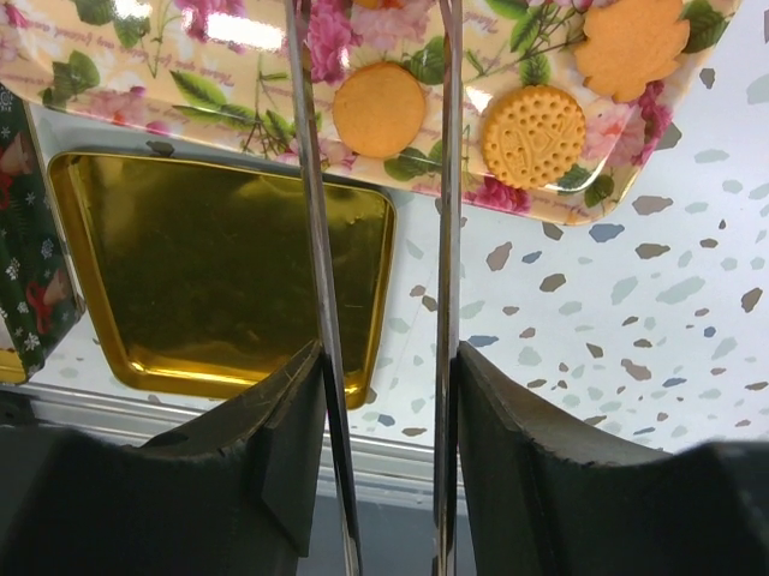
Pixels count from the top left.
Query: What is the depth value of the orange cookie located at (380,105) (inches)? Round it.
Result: about 8 inches
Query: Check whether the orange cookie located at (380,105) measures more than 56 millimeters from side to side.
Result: no
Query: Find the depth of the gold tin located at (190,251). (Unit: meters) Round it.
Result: about 0.27 meters
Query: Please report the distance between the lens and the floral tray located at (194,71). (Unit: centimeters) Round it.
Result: about 21 centimeters
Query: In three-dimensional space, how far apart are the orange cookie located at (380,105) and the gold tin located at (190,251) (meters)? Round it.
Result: about 0.14 meters
